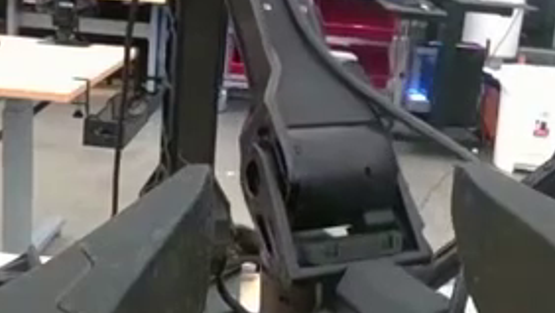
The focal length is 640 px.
**Question:** Checking: how far is the spot at (538, 22) from my camera right now? No need to be exact.
**Answer:** approx. 460 cm

**Question:** In this picture, how far from the camera is the spot at (103, 302)? No need to be exact.
**Answer:** approx. 6 cm

**Question:** how far away is the spot at (8, 294) from the camera in this shot
No need to be exact.
**Answer:** approx. 7 cm

**Question:** Is it the spot at (201, 77) or the spot at (268, 14) that's farther from the camera?
**Answer:** the spot at (201, 77)

**Question:** Would you say the spot at (302, 65) sits under 80 cm away from the camera?
**Answer:** yes

**Question:** Between the spot at (268, 14) and the spot at (538, 22), how far is it? No need to be exact.
**Answer:** approx. 474 cm

**Question:** How far are the spot at (302, 65) and the spot at (201, 77) from each other? No need to be exact.
**Answer:** approx. 17 cm

**Question:** Tell me if the spot at (288, 233) is beyond 60 cm from the camera.
**Answer:** no

